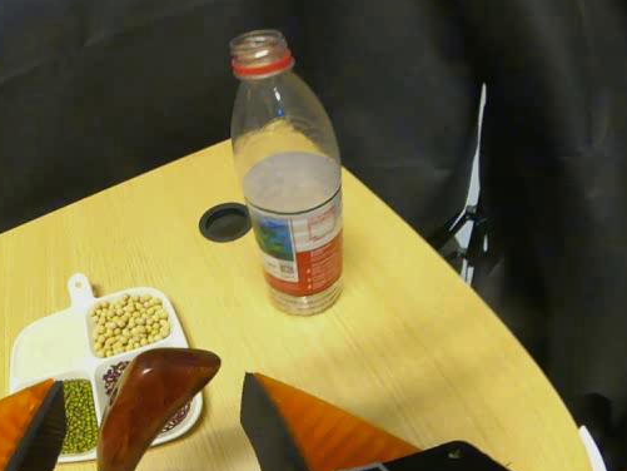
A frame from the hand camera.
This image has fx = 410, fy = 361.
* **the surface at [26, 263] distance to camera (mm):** 353
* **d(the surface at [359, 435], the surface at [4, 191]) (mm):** 550
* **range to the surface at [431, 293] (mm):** 307
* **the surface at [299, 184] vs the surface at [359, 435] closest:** surface at [359, 435]
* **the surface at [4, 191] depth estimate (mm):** 423
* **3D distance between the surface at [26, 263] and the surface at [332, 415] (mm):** 392
